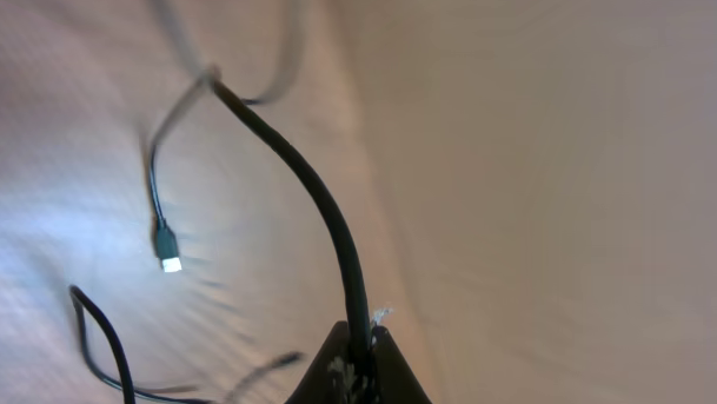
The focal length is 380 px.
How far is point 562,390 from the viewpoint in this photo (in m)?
0.531

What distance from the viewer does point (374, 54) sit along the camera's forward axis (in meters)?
0.431

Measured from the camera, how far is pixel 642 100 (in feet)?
0.974

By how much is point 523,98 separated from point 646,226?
0.164m

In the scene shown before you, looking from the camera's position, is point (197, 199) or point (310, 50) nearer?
point (197, 199)

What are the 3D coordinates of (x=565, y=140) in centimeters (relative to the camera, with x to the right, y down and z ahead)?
(19.3, -5.7, 35.1)

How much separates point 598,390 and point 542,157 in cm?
34.1

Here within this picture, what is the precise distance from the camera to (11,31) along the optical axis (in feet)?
0.875

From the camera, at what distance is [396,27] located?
1.305 feet

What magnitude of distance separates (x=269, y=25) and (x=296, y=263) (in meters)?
0.270

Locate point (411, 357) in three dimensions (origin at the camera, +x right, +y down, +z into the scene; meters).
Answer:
(0.096, 0.280, 0.682)

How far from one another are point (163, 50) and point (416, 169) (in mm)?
298

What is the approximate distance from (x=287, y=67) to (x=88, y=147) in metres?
0.215

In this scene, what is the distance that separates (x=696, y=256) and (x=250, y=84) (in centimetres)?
45.2

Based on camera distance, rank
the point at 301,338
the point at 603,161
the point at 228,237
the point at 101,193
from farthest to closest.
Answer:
the point at 301,338 > the point at 228,237 > the point at 603,161 > the point at 101,193

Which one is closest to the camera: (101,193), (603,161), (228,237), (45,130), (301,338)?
(45,130)

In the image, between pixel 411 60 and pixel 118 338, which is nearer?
pixel 118 338

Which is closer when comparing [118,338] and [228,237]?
[118,338]

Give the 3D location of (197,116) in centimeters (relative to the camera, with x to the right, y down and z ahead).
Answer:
(-15.2, -8.1, 36.4)

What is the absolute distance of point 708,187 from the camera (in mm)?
298

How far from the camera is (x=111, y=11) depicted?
307mm

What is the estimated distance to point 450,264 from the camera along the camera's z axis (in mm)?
539

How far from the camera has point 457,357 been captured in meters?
0.649
